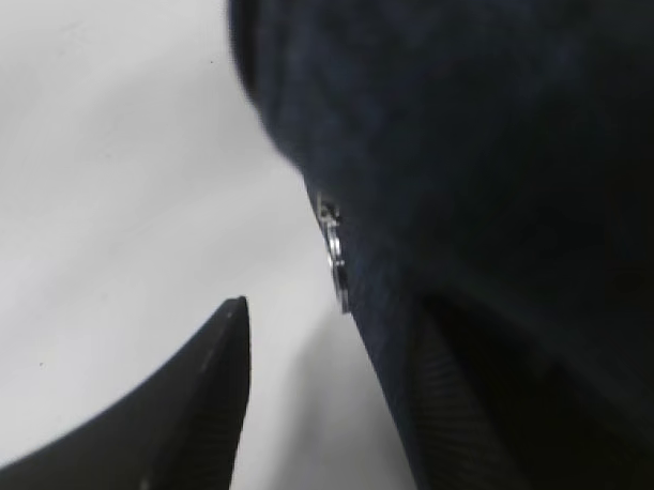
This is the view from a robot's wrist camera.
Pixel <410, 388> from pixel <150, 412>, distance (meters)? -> 0.060
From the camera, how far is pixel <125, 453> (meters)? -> 0.065
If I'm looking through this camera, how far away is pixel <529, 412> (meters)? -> 0.075
